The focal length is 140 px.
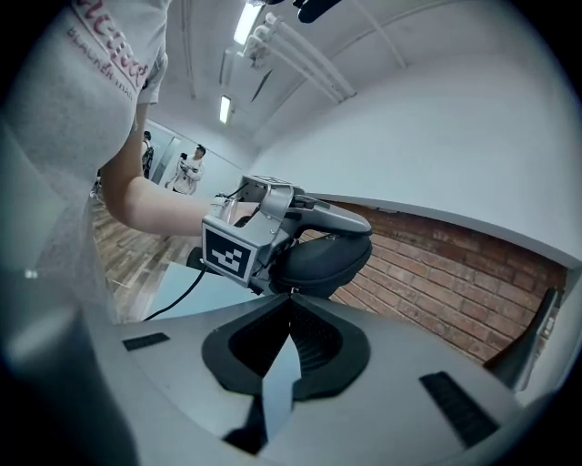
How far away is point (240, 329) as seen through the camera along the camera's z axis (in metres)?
0.061

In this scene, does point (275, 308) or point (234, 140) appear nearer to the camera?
point (275, 308)

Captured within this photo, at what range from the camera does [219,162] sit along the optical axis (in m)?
3.478

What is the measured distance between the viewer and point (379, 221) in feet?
2.309

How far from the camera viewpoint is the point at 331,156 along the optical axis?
1.104 meters

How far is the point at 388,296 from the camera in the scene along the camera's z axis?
0.523 m

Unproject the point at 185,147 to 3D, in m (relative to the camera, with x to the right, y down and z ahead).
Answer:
(-2.979, -2.332, 2.989)

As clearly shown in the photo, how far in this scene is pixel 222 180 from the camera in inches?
142.67

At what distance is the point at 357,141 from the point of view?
2.966ft

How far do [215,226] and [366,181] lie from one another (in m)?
0.849

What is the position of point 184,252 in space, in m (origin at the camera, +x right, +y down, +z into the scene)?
(-1.711, 0.351, 1.864)

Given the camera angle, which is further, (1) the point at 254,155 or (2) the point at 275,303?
(1) the point at 254,155

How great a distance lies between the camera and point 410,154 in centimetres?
53.9

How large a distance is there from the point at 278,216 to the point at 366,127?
1255 mm

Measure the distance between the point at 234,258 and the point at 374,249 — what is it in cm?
74.3

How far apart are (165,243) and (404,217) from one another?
3.037 meters

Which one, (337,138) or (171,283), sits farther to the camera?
(337,138)
